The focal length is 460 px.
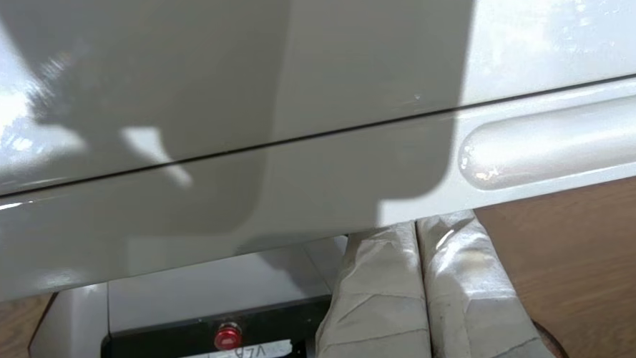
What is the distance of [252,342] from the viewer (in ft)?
1.649

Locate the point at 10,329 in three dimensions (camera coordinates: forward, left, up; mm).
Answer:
(806, 502, -249)

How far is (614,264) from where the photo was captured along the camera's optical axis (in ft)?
2.384

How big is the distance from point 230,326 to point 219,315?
0.018m

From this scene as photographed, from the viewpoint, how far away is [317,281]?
1.550 ft

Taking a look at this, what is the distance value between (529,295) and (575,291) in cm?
8.1

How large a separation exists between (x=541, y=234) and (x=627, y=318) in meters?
0.247

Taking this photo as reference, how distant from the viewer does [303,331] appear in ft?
1.635

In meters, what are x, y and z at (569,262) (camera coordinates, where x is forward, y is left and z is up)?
(0.728, -0.423, -0.140)

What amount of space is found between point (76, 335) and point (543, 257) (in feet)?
2.183

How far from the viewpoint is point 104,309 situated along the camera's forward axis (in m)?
0.491

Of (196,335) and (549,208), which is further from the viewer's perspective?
(549,208)

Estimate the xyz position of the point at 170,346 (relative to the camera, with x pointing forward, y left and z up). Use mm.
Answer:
(507, 156, -180)

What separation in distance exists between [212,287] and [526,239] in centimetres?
51.0

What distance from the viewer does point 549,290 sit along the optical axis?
744mm

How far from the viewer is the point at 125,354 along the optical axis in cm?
51.3

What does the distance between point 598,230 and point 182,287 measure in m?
0.643

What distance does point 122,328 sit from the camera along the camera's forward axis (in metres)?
0.498

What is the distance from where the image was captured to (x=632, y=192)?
69.2 cm
